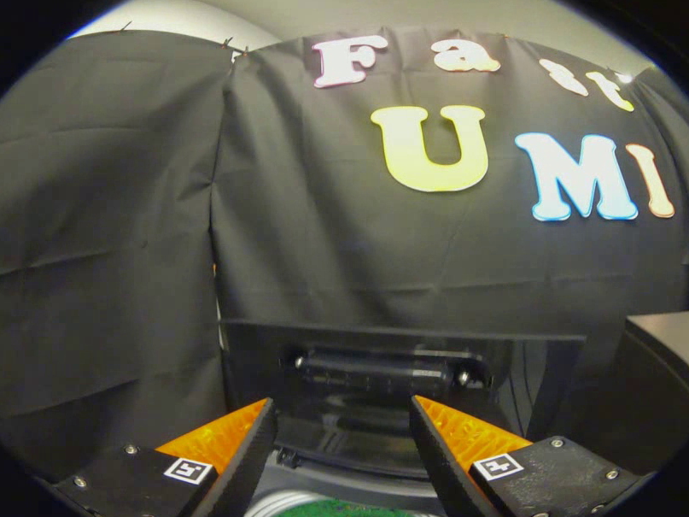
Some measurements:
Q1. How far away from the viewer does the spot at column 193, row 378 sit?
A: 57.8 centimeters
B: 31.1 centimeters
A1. A

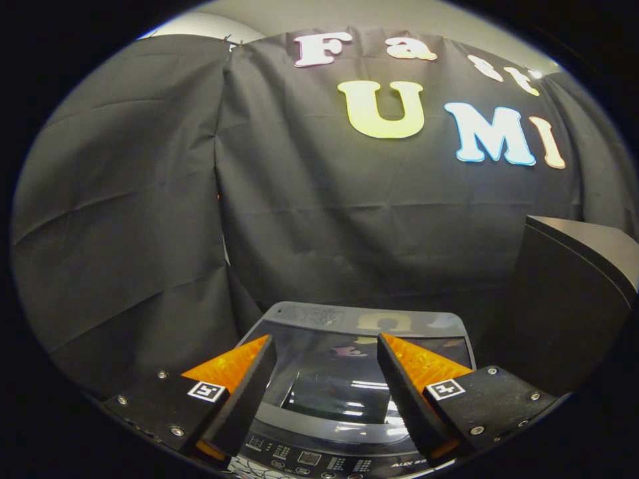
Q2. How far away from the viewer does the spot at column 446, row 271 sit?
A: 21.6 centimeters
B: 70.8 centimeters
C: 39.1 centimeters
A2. B

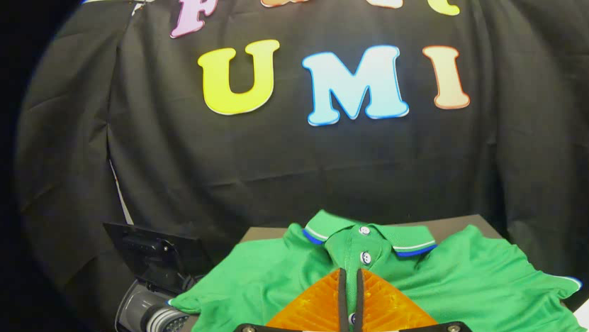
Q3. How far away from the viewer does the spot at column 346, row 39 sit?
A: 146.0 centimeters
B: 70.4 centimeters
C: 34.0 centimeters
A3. B

